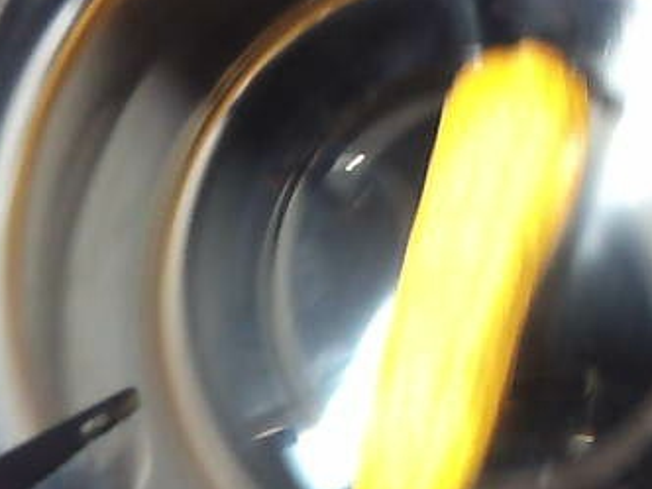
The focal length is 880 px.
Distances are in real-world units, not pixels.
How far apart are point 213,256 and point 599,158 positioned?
12.8 centimetres

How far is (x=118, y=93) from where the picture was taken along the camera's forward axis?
0.26 metres

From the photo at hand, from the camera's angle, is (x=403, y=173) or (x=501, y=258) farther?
(x=403, y=173)

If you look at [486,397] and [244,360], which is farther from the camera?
[244,360]

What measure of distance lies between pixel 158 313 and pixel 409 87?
0.11 m

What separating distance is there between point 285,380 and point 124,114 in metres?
0.10

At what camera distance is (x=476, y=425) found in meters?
0.21

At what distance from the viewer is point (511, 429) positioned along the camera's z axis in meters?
0.27

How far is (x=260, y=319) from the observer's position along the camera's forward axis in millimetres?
291

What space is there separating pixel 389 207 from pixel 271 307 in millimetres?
50

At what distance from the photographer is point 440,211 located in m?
0.22

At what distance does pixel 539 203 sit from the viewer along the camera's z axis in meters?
0.22

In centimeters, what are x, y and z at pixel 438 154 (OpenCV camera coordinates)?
(3.0, -2.4, 23.1)

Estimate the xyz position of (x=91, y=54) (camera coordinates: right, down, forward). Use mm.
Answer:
(-62, -51, 244)

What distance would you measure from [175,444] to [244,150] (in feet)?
0.31

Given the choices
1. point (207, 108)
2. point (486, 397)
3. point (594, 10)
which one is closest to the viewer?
point (486, 397)

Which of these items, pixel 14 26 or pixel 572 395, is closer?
pixel 14 26

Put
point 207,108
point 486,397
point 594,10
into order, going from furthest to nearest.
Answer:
1. point 207,108
2. point 594,10
3. point 486,397

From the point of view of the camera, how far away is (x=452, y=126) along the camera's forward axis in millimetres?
230

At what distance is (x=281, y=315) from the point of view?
29.1 cm

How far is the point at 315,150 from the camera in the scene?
29.4cm

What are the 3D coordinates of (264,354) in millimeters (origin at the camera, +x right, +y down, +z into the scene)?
(-20, 35, 289)

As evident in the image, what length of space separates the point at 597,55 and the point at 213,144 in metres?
0.12
